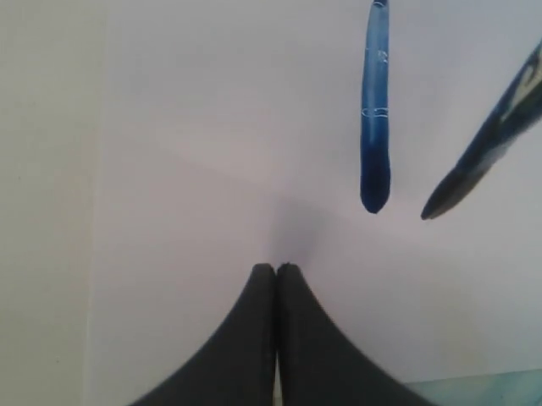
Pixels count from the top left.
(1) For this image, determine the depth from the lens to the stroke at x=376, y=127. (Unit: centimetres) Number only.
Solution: 16.9
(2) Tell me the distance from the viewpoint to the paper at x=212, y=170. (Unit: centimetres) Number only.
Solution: 15.2
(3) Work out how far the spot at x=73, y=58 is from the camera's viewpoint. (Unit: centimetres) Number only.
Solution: 15.6
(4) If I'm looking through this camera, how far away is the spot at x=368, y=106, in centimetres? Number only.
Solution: 17.2
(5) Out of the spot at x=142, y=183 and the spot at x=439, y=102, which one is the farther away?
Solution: spot at x=439, y=102
